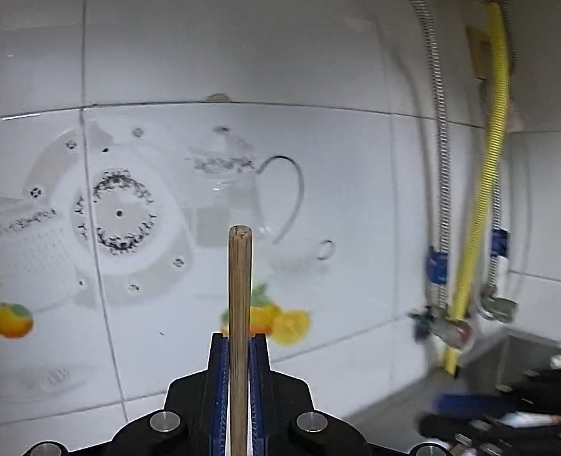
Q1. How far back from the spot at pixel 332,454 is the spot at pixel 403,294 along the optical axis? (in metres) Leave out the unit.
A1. 0.398

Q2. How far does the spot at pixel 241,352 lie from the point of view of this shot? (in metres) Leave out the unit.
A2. 0.114

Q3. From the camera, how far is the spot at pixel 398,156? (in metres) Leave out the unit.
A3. 0.441

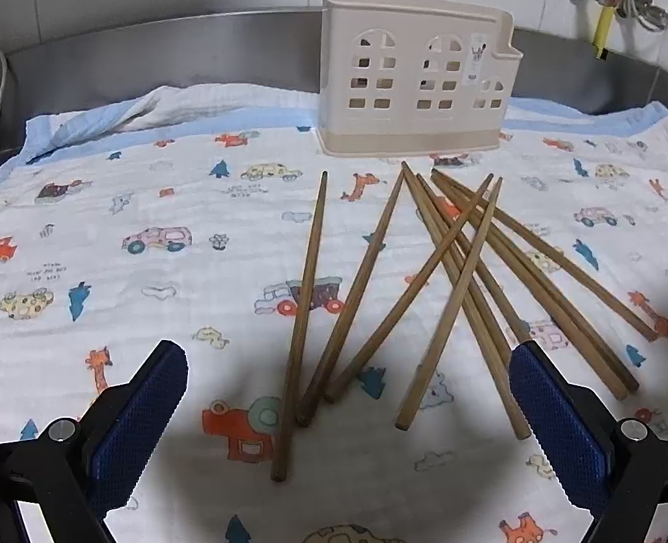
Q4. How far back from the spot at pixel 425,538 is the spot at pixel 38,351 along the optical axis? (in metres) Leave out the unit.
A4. 0.046

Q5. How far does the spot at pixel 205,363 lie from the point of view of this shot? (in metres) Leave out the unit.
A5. 0.204

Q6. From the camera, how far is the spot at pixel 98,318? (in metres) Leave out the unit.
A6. 0.216

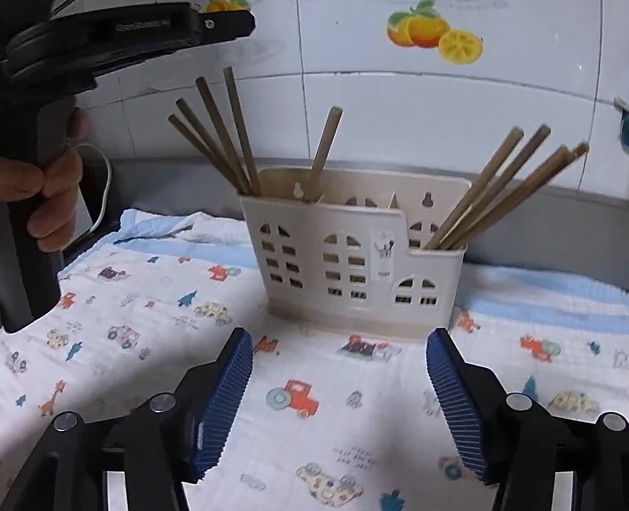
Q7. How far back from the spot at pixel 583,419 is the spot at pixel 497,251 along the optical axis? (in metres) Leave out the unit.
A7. 0.163

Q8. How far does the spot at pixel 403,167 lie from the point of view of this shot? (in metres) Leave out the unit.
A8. 0.388

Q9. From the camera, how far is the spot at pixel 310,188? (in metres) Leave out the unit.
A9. 0.327

